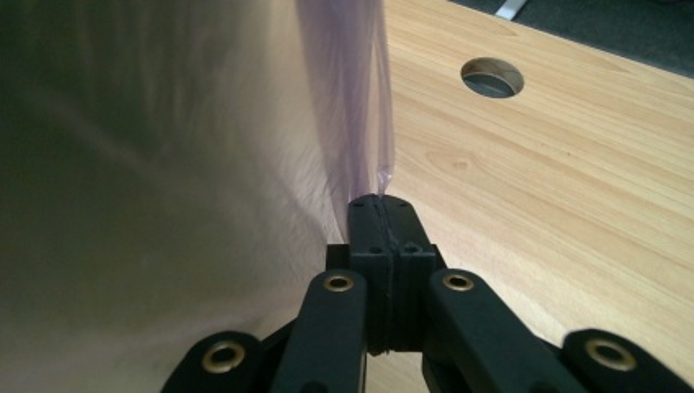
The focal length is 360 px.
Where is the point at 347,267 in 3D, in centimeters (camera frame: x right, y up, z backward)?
(0.0, -1.8, -8.8)

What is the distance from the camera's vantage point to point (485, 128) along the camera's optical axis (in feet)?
0.83

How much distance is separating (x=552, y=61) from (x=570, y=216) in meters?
0.15

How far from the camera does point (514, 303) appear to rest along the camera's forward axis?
185 mm

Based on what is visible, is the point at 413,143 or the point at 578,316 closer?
the point at 578,316

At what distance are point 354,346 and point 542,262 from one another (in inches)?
7.09

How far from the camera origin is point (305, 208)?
206mm

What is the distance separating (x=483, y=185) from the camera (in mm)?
226

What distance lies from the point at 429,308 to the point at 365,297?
0.044 ft

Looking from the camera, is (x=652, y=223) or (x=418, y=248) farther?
(x=652, y=223)

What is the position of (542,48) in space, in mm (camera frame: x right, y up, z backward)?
(169, 128, -305)

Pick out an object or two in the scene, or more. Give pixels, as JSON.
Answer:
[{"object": "liner", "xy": [347, 99]}]

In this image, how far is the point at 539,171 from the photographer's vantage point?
0.23 metres

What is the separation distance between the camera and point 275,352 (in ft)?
0.20

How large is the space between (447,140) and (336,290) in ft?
0.66

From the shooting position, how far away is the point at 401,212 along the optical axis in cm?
11.1

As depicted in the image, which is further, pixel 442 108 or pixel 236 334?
pixel 442 108

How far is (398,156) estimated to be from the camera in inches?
9.42
